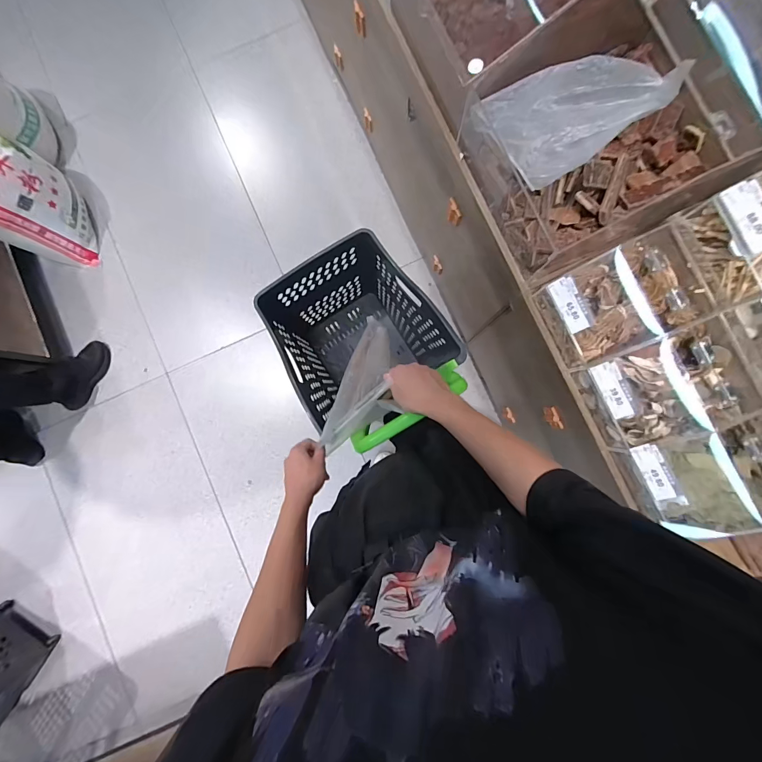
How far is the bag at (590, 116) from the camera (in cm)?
59.7
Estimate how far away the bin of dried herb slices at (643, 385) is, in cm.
63.9
